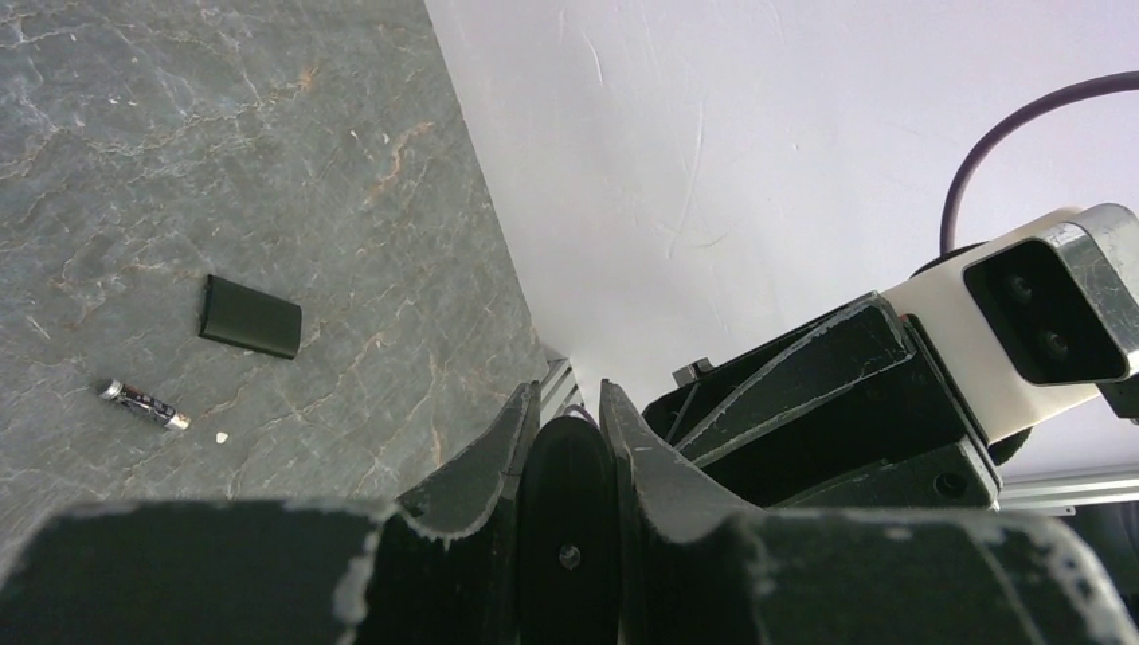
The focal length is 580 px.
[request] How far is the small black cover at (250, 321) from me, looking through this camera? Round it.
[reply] ~36 centimeters
